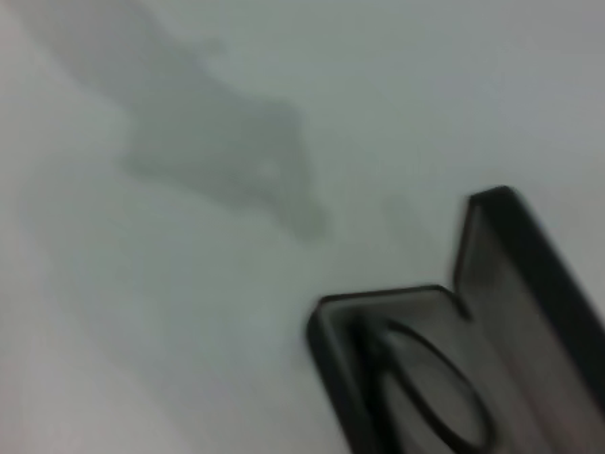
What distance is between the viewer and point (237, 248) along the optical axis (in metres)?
0.326

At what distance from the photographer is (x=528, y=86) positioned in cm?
47.4

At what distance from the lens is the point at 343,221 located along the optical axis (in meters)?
0.352

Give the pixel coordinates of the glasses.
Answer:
(441, 411)

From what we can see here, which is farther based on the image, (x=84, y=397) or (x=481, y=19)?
(x=481, y=19)

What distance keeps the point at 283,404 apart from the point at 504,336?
8.0 centimetres

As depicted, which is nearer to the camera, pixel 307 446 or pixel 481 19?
pixel 307 446

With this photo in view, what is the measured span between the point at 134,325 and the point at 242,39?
0.180 metres

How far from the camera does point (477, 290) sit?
295 millimetres

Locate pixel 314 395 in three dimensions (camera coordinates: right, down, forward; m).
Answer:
(0.004, 0.060, 0.292)

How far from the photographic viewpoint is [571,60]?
0.514 metres

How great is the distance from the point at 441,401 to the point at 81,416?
12.2 cm

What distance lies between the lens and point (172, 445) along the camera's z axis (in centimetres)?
26.3

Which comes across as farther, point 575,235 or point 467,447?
point 575,235

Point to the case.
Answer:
(550, 296)

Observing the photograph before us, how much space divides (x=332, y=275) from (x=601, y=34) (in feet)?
1.074

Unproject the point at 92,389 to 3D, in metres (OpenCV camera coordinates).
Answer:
(-0.068, 0.053, 0.267)

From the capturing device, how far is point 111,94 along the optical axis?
1.187ft

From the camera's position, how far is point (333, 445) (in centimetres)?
28.3
